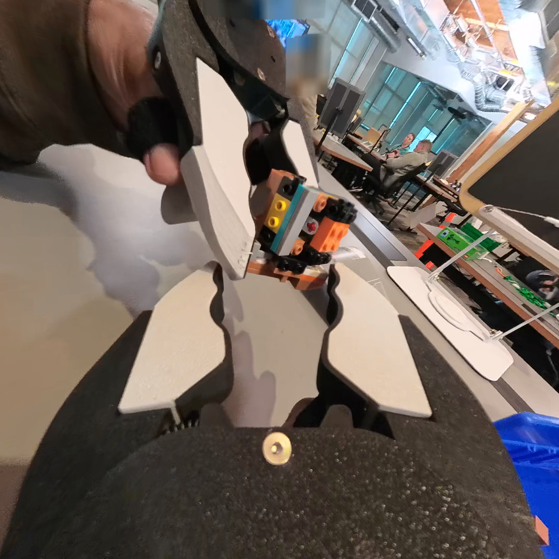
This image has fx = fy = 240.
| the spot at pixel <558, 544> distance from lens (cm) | 20 |
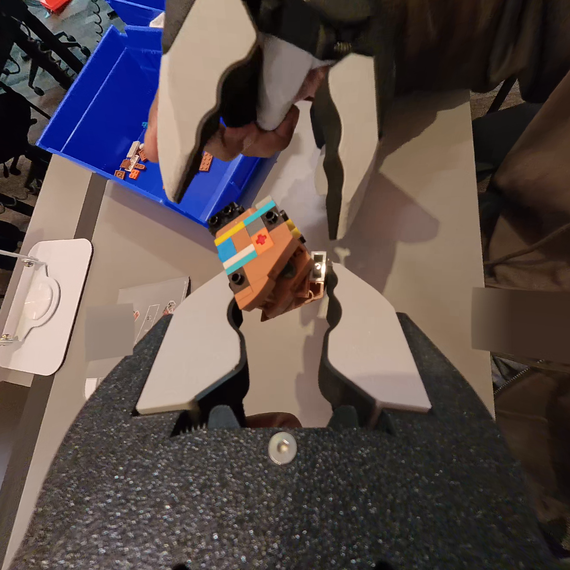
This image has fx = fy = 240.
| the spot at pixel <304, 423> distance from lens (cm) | 25 |
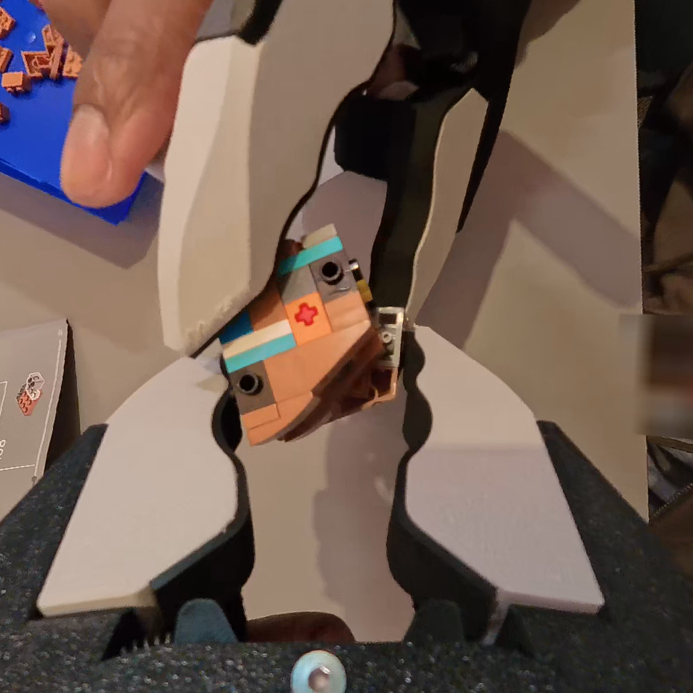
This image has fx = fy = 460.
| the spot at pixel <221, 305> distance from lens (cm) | 9 |
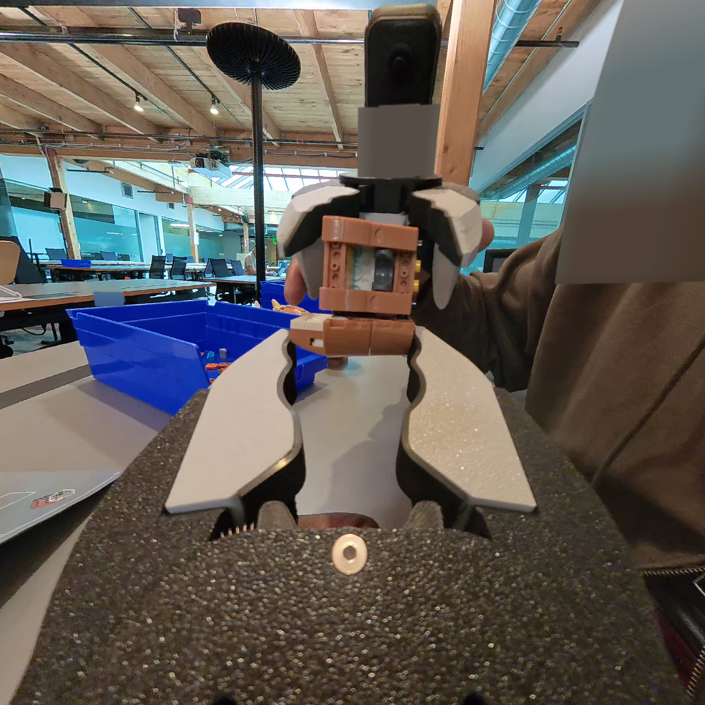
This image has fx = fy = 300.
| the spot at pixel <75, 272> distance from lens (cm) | 452 |
